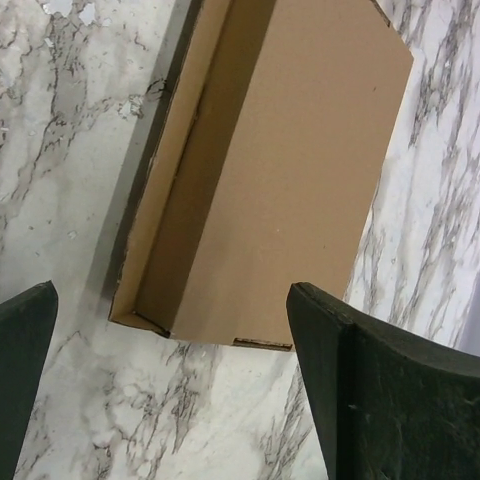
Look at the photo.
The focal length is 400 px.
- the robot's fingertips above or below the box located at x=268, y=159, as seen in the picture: Below.
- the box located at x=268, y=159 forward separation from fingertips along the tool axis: 64 mm.
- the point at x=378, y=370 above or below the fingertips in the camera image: Below.
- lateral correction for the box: Right.
